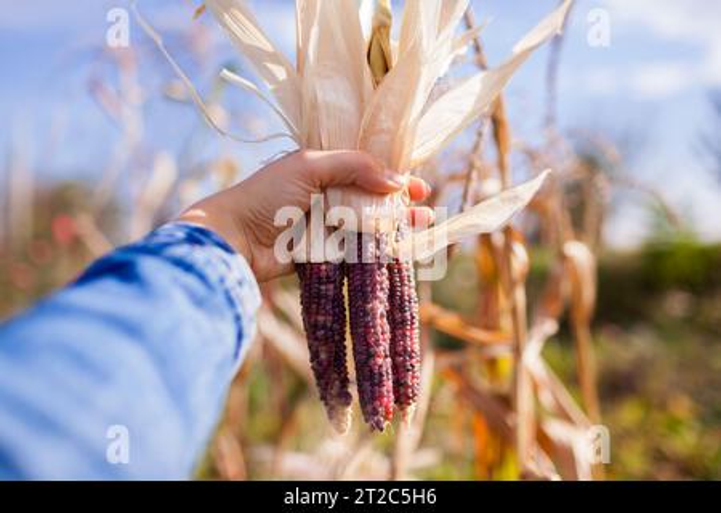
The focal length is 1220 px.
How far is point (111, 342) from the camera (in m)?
0.502
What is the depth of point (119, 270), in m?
0.540
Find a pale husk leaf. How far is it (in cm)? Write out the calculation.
Pixel: (471, 222)
Edge pixels: (399, 257), (550, 172)
Span in the image = sqrt((550 - 399)^2 + (257 - 172)^2) = 173 px
Physical span: about 10.1 cm
Depth = focal length * physical span / span in the image = 1220 * 10.1 / 173 = 71.2 cm
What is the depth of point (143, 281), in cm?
53.8
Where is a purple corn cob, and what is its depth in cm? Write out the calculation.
Pixel: (370, 331)
Edge pixels: (366, 236), (377, 430)
Span in the image = sqrt((377 - 366)^2 + (430 - 236)^2) = 194 px
Physical span: about 10.2 cm
Depth = focal length * physical span / span in the image = 1220 * 10.2 / 194 = 64.1 cm
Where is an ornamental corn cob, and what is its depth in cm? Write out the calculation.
Pixel: (404, 334)
Edge pixels: (401, 228), (407, 419)
Span in the image = sqrt((407 - 401)^2 + (419 - 228)^2) = 191 px
Physical span: about 10.3 cm
Depth = focal length * physical span / span in the image = 1220 * 10.3 / 191 = 65.8 cm
